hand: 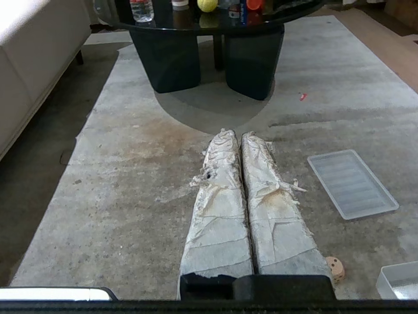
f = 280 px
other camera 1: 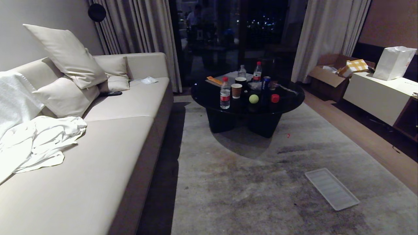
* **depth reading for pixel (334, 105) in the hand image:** 1.2 m
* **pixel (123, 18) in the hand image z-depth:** 0.9 m
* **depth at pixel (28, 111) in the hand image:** 1.1 m
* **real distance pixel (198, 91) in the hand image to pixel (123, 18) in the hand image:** 0.5 m
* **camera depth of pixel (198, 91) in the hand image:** 1.4 m
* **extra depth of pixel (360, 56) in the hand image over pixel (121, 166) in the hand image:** 0.5 m
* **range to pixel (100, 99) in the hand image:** 1.4 m
